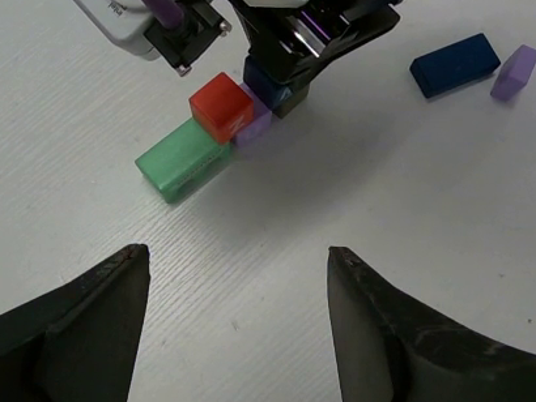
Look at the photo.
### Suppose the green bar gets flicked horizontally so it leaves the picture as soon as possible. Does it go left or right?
left

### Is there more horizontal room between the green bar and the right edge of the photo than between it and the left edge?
yes

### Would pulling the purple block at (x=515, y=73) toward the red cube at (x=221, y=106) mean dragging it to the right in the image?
no

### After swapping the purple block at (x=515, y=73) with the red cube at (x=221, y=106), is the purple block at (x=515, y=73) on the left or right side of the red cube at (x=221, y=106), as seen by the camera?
left

